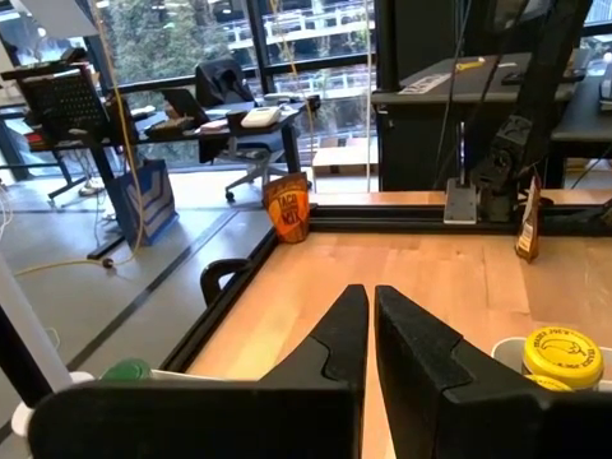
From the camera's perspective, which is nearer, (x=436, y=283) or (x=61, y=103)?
(x=436, y=283)

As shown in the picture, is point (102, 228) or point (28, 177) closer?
point (102, 228)

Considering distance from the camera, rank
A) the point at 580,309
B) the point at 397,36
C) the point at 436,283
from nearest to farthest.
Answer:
the point at 580,309, the point at 436,283, the point at 397,36

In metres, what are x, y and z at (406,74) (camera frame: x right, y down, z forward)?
(0.288, -0.444, 1.174)

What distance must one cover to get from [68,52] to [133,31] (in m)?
1.505

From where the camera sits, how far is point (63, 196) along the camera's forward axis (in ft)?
13.191

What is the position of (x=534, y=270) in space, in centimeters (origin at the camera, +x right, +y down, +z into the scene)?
(31.0, 5.6, 54.4)

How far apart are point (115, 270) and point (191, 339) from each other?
7.720ft

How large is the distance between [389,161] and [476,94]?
0.335 metres

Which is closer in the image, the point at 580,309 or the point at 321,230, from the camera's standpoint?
the point at 580,309

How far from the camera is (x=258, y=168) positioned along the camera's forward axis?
3288 mm

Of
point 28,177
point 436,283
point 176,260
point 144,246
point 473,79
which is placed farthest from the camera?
point 28,177

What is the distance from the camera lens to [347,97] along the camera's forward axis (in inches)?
133.30

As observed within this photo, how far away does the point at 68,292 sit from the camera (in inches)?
96.62

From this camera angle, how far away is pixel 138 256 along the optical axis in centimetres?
274.3

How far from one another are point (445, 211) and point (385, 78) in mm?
531

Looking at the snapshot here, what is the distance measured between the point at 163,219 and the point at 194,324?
2.677m

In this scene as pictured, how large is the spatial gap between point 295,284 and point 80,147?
2088 mm

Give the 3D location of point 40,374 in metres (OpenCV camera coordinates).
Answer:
(-0.972, 0.530, 1.527)

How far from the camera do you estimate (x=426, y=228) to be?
674mm

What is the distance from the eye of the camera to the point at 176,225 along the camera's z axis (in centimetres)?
308.9

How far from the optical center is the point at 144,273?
253.9 centimetres

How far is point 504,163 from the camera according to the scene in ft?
1.931
